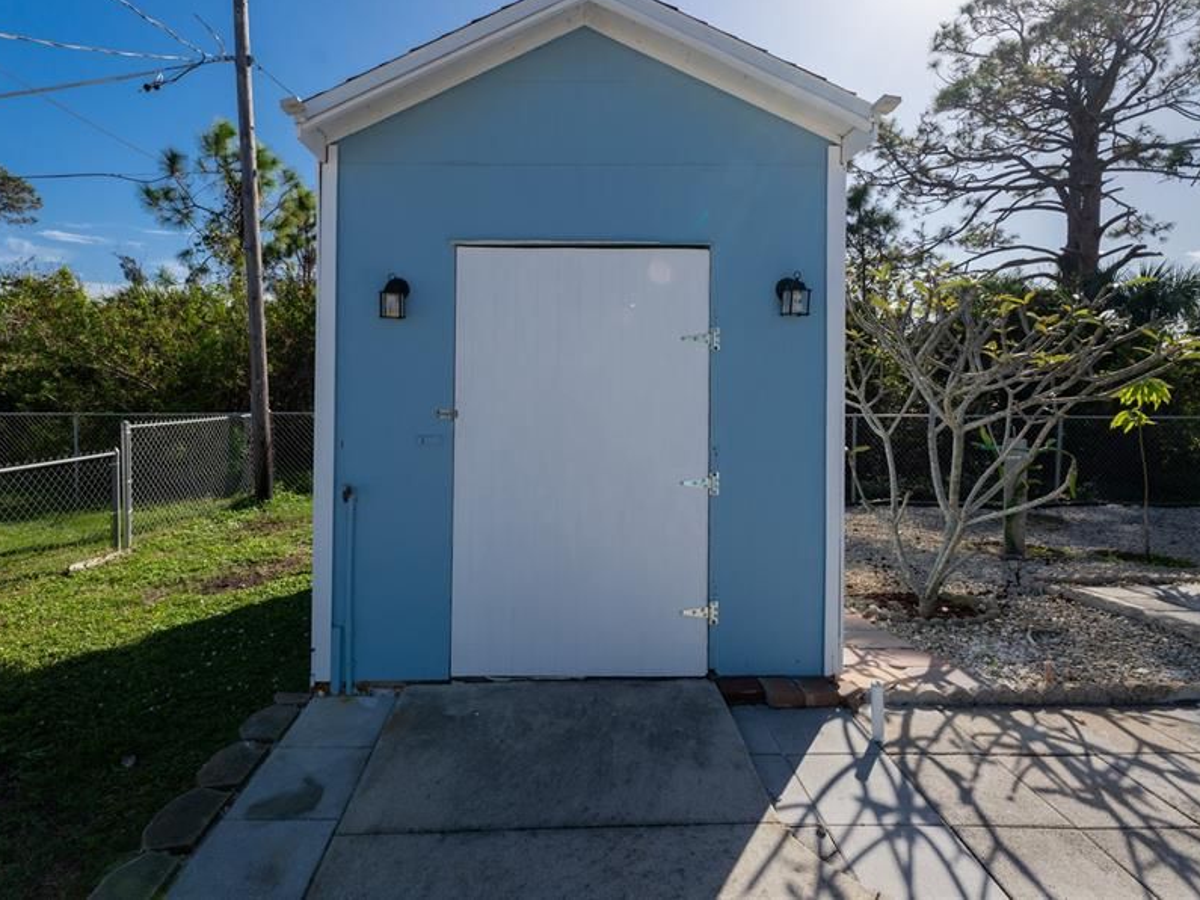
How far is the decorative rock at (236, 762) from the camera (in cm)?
257.0
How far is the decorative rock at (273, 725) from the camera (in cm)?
290.8
